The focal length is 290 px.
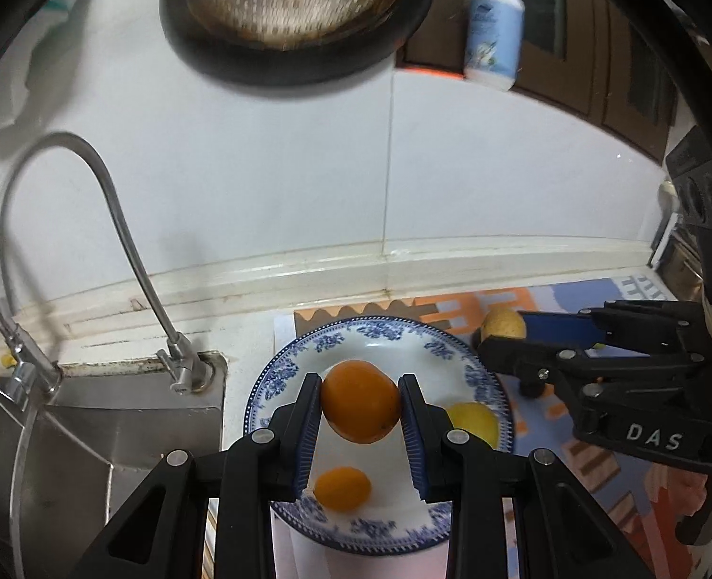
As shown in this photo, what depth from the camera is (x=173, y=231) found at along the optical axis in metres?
0.256

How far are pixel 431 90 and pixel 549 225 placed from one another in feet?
0.857

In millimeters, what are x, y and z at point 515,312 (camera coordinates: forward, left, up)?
(135, -83, -11)

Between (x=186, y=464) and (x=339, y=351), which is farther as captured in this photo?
(x=339, y=351)

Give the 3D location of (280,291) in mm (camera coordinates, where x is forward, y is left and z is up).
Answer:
(314, 83, -2)

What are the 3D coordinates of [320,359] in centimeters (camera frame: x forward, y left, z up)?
(25.8, 3.2, -6.3)

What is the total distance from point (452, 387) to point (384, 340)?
0.079 m

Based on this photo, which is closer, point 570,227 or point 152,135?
point 152,135

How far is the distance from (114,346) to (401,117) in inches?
16.39

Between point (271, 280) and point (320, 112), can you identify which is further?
point (271, 280)

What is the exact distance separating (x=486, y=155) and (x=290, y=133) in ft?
0.665

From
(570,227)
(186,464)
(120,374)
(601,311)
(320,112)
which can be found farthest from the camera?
(570,227)

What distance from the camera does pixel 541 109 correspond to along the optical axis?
237 mm

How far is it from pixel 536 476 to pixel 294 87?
0.283 meters

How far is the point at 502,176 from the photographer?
0.952 feet

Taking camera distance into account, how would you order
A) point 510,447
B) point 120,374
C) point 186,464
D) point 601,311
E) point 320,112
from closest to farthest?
point 186,464 → point 601,311 → point 510,447 → point 320,112 → point 120,374

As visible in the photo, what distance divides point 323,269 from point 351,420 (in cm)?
22.6

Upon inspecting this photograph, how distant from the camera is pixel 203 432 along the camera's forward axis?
217mm

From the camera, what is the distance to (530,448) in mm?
186

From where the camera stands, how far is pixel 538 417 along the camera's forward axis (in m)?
0.209

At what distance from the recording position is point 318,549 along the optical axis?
0.135 meters

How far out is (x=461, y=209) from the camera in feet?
1.017

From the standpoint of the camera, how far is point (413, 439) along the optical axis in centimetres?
8.4
